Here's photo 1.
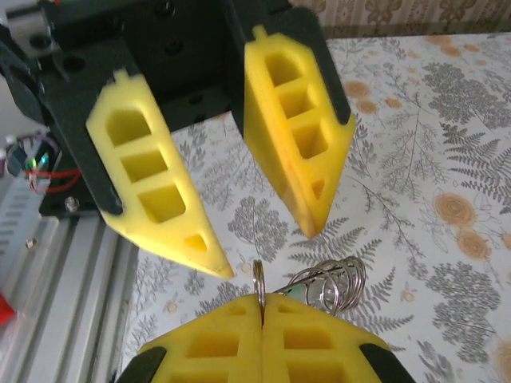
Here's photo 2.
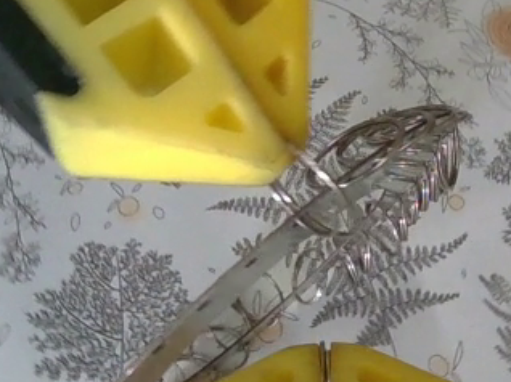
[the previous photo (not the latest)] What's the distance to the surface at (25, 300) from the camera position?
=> 26.8 centimetres
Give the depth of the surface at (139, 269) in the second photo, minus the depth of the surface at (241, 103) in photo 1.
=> 14.1 centimetres
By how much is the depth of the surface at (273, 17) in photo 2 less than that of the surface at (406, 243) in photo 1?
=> 20.1 centimetres
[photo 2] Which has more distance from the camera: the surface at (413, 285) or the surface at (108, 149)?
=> the surface at (413, 285)
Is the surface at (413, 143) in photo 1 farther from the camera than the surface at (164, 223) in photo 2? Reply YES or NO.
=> YES
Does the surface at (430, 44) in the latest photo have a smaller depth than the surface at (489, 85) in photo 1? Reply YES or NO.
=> YES
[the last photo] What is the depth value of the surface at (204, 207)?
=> 27.8 centimetres
